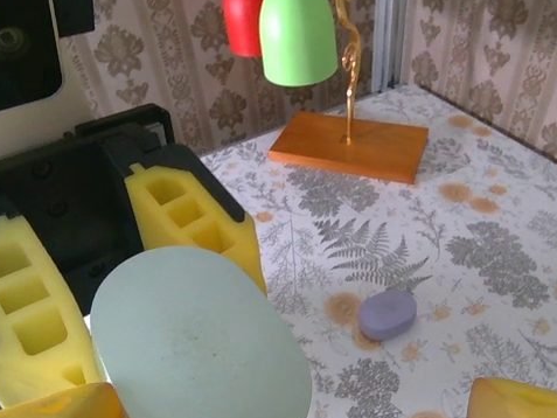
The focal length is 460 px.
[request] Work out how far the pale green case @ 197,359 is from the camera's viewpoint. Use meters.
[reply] About 0.096 meters
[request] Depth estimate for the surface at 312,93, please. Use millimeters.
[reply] About 849 millimeters
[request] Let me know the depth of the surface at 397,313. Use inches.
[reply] About 17.0 inches
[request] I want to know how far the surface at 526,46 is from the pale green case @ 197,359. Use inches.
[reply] About 27.0 inches
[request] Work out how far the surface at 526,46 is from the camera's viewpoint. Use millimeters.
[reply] About 624 millimeters
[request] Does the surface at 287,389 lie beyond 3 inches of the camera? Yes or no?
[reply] Yes
